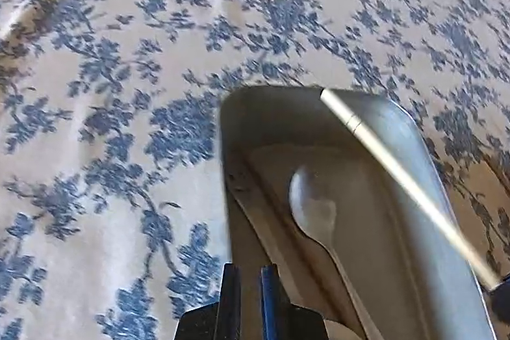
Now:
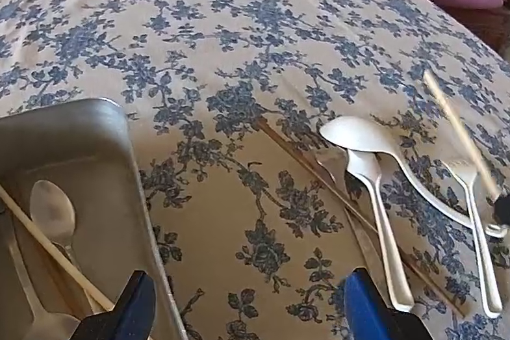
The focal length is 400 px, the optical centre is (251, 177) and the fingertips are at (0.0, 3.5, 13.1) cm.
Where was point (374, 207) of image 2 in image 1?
out of view
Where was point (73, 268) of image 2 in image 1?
[344, 276]
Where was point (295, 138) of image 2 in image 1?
out of view
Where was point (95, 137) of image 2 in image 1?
[346, 130]
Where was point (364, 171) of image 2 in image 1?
out of view
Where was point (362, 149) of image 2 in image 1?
out of view
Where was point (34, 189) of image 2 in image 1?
[297, 175]
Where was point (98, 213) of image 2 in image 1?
[354, 216]
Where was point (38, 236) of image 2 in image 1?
[301, 232]
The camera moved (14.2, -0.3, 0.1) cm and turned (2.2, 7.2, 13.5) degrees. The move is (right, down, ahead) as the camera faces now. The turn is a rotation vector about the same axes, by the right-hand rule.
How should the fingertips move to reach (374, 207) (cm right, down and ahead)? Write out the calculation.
Same point in image 1: out of view, so can't triangulate
Depth by eye ≈ 26.4 cm
Right of the camera ≈ 8.4 cm
Down from the camera ≈ 2.1 cm
Offset = (right, down, depth) - fingertips = (8.4, 2.1, 26.4) - (0.0, 3.5, 13.1) = (8.4, -1.4, 13.3) cm
If I closed now, would that point be between the fingertips? no
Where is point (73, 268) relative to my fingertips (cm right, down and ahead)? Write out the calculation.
Same point in image 1: (344, 276)
Lens distortion: too large to triangulate
Depth by eye ≈ 21.7 cm
Right of the camera ≈ -10.6 cm
Down from the camera ≈ 5.4 cm
Offset = (right, down, depth) - fingertips = (-10.6, 5.4, 21.7) - (0.0, 3.5, 13.1) = (-10.6, 1.9, 8.6) cm
If I closed now, would that point be between the fingertips? no
